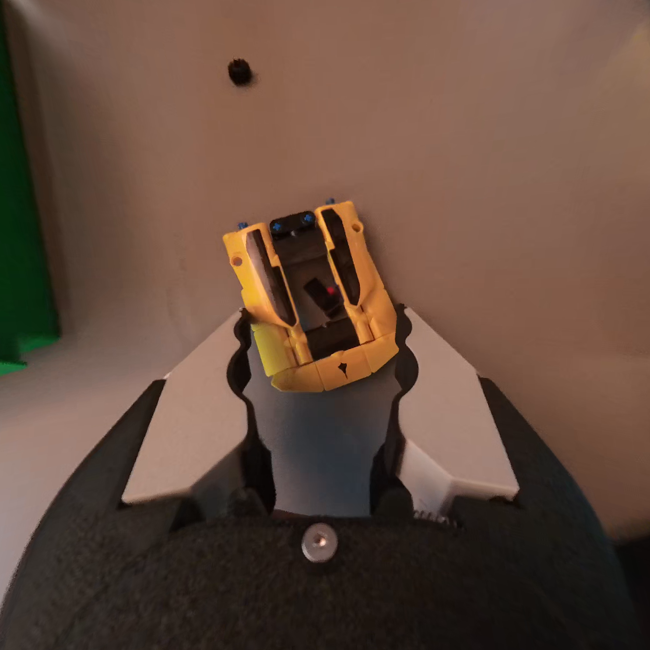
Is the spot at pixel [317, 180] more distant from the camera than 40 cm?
Nope
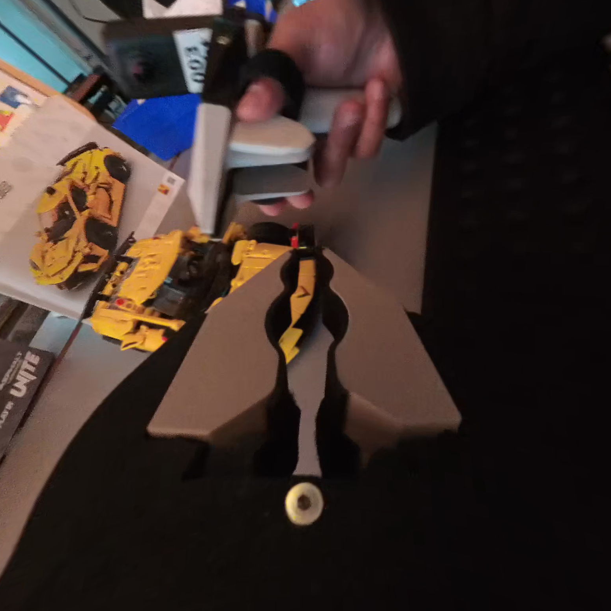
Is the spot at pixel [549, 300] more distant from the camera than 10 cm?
Yep
